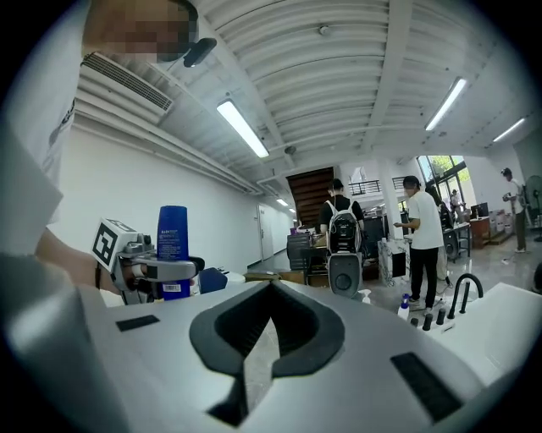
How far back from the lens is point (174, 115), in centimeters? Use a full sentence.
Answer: The camera sees point (174, 115) at a depth of 124 centimeters.
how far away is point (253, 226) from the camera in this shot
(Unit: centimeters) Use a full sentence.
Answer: The depth at point (253, 226) is 413 centimeters.
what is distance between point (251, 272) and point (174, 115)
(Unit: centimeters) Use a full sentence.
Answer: The real-world distance between point (251, 272) and point (174, 115) is approximately 352 centimeters.
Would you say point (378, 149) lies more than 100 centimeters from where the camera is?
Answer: Yep
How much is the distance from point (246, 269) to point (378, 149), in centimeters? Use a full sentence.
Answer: The Euclidean distance from point (246, 269) to point (378, 149) measures 449 centimeters.
